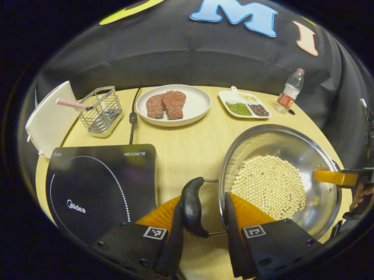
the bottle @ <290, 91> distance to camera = 11.7 inches
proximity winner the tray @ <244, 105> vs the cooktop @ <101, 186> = The cooktop
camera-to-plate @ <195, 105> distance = 14.1 inches
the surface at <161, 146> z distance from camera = 10.3 inches
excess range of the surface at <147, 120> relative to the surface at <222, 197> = 6.6 inches
